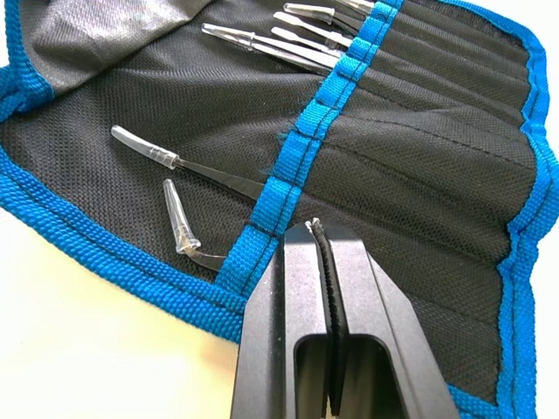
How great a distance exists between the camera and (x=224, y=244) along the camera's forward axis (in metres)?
0.097

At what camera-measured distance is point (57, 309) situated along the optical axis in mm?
89

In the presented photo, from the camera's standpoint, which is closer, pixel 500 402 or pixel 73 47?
pixel 500 402

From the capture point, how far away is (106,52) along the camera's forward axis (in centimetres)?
12.2

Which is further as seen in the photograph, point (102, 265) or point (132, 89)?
point (132, 89)

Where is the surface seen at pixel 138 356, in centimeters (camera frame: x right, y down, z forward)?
(-3.7, 3.9, 8.7)

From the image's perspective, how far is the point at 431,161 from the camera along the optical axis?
0.358ft

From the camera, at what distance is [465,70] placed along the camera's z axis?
0.152 m

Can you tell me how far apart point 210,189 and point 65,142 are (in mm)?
48

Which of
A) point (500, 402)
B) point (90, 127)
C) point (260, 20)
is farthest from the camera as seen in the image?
point (260, 20)

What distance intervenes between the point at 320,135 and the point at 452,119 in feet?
0.179

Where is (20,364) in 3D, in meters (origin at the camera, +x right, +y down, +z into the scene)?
(-0.064, 0.039, 0.083)

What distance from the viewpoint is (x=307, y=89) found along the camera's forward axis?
5.08 inches

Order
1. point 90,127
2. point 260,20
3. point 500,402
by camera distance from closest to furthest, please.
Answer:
1. point 500,402
2. point 90,127
3. point 260,20

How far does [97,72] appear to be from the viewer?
121 millimetres

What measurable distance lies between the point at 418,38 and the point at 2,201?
6.90 inches

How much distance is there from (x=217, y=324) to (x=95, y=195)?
0.050 m

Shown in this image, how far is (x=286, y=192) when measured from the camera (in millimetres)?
107

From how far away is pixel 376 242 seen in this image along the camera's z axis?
0.107m

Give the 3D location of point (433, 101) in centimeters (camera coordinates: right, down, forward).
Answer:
(6.1, -4.2, 13.6)

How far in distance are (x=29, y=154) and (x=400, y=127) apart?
11.8 centimetres

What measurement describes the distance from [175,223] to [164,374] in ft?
0.127
